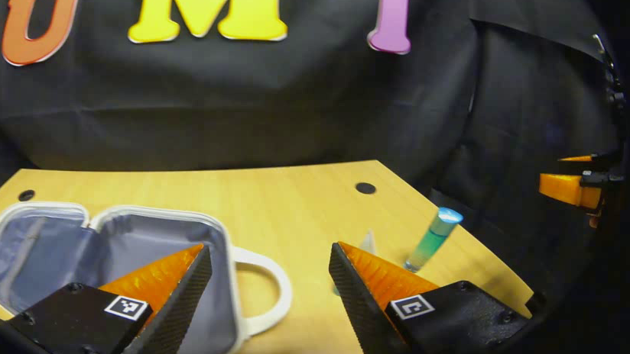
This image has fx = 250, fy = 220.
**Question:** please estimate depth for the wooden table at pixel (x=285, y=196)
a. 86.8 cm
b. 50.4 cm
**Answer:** b

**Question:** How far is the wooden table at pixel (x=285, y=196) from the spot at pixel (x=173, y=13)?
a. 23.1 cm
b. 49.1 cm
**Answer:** b

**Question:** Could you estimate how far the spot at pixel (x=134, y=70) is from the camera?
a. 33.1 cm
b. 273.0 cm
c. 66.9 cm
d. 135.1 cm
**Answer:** a

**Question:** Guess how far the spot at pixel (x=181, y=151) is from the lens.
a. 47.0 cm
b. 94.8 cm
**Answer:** a

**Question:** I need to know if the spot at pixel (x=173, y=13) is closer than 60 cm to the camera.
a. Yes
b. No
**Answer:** a

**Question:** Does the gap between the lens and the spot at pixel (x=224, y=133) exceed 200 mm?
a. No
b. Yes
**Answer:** b

